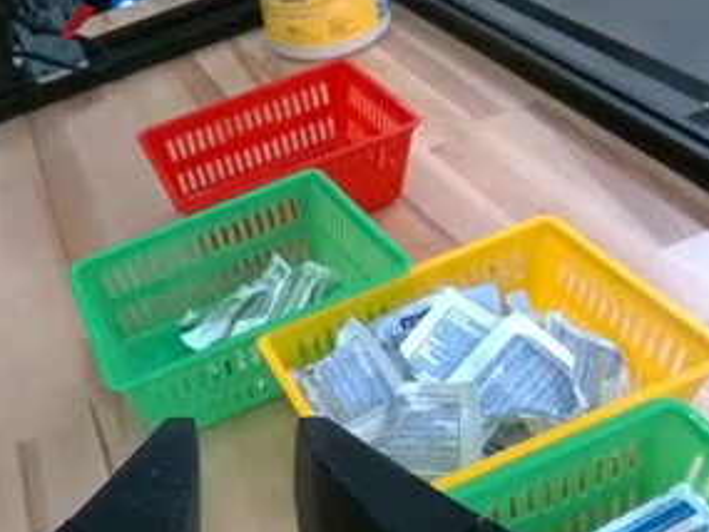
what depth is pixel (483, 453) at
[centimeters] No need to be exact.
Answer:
31 cm
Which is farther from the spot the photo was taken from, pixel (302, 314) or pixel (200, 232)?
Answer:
pixel (200, 232)
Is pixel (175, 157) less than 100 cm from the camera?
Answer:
yes
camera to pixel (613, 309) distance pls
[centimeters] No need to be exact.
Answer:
36 cm
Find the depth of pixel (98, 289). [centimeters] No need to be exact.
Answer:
42 cm
